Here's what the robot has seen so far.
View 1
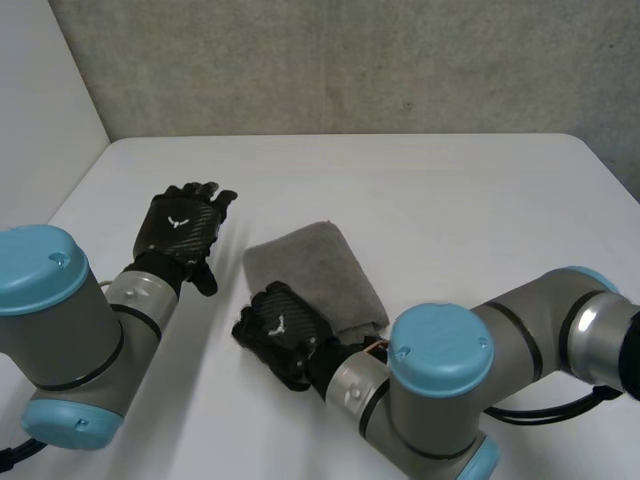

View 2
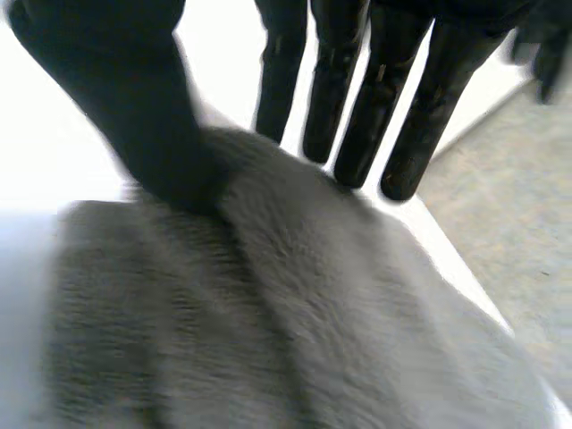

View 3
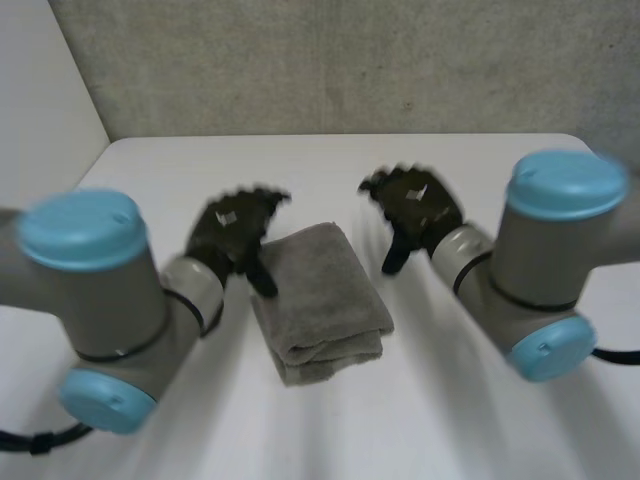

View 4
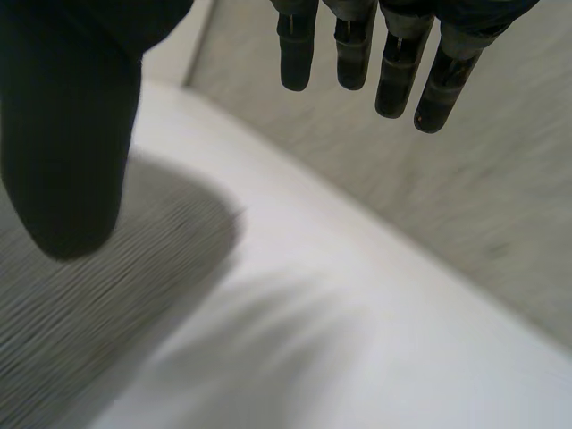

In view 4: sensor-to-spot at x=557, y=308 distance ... 51.2 centimeters
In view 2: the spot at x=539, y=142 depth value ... 69.7 centimeters
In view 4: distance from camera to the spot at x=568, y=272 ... 50.1 centimeters
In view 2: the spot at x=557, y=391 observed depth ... 53.3 centimeters
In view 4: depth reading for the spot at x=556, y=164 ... 49.8 centimeters
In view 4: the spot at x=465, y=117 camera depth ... 55.9 centimeters
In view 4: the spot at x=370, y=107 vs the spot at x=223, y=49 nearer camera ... the spot at x=370, y=107
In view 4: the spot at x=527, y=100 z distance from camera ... 51.1 centimeters
